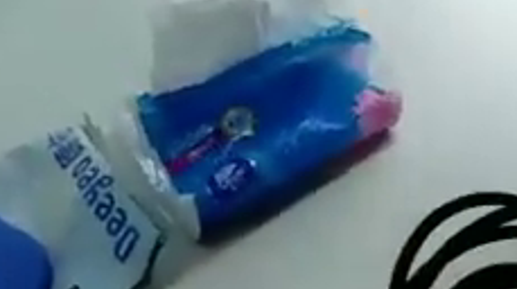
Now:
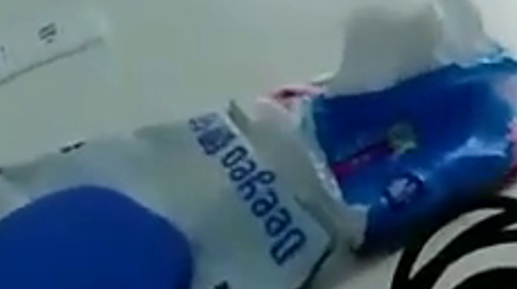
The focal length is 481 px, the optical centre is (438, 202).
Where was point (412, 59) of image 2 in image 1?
[235, 45]
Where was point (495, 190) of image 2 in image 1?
[344, 165]
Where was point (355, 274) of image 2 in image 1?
[202, 262]
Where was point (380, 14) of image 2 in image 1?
[189, 4]
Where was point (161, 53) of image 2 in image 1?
[38, 76]
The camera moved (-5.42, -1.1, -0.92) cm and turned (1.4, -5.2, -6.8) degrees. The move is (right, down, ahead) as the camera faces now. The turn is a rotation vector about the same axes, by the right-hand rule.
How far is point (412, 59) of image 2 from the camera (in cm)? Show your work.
In image 1: (235, 45)
Lens distortion: too large to triangulate
Estimated depth ≈ 21.3 cm
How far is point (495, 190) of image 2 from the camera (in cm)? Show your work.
In image 1: (344, 165)
Lens distortion: small
Corrected for the turn = (344, 165) rotated by (-1.4, 5.2, 6.8) degrees = (393, 169)
Shift in x = 393 − 495 = -102 px
Pixels from centre = 393 − 438 = -45 px
Depth = (focal length × move right − pixels from centre × move ahead) / shift = (481 × (-5.42) − (-45) × (-0.92)) / (-102) = (-2607.02 − 41.4) / (-102) = -2648.42 / (-102) = 26.0 cm
